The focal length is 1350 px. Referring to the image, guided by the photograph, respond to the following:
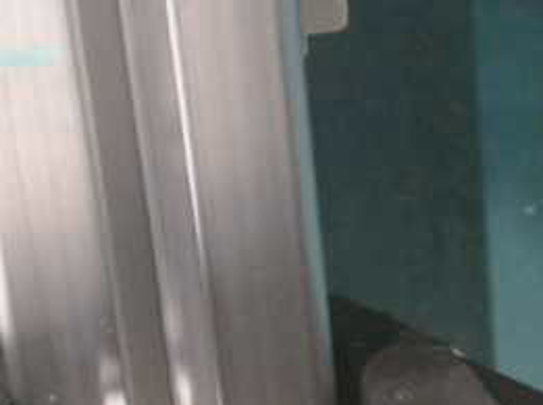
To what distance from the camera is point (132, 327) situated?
0.409 ft

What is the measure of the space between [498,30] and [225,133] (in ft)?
0.193

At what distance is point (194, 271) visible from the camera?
4.86 inches

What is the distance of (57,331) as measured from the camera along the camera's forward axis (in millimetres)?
123

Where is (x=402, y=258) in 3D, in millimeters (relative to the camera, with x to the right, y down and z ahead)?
(17, 7, 178)

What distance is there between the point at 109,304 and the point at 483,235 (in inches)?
2.69

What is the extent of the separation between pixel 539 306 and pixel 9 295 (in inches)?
3.28

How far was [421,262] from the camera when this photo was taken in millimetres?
178

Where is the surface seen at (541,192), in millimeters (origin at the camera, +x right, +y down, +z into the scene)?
(34, -1, 175)

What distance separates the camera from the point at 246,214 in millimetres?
122

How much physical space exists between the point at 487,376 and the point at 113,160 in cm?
3.9

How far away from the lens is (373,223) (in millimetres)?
176

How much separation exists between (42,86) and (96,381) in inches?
1.09

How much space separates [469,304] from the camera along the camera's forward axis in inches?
7.10

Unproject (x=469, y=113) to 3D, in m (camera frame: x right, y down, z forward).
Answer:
(0.025, -0.011, 0.171)

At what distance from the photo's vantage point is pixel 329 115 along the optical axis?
171 mm

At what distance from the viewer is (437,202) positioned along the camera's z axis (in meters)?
0.175
